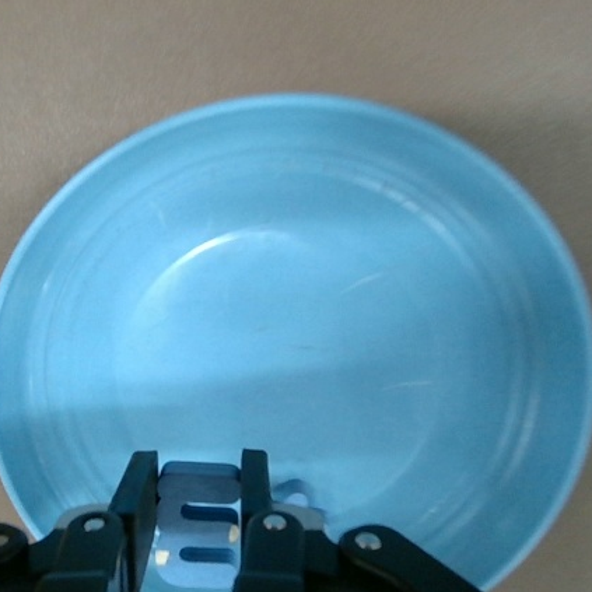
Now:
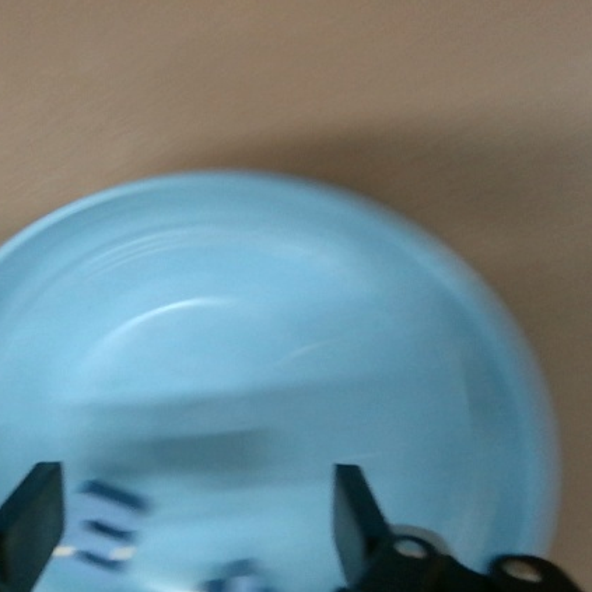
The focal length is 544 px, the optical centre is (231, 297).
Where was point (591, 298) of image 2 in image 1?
out of view
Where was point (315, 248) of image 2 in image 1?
[391, 179]
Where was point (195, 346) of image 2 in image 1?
[264, 272]
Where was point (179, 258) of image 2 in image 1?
[257, 183]
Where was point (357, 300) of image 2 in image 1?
[426, 232]
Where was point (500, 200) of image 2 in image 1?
[567, 142]
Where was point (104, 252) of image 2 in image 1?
[184, 174]
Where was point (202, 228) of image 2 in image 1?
[282, 154]
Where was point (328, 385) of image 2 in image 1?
[390, 315]
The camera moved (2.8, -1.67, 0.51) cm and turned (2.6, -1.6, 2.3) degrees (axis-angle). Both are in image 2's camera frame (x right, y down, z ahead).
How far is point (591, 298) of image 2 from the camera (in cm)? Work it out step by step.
Match in image 1: out of view, so can't triangulate
Estimated depth ≈ 17.5 cm
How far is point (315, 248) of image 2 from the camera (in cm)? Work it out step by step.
Match in image 1: (391, 179)
Lens distortion: small
Corrected for the turn = (391, 179) rotated by (-2.6, 1.6, -2.3) degrees = (402, 197)
Parallax in x = 402 - 315 = 87 px
Pixels from centre = 402 - 231 = 171 px
Depth = (focal length × move right - pixels from centre × move ahead) / parallax = (544 × 2.8 - 171 × 0.51) / 87 = (1523.2 - 87.21) / 87 = 1435.99 / 87 = 16.5 cm
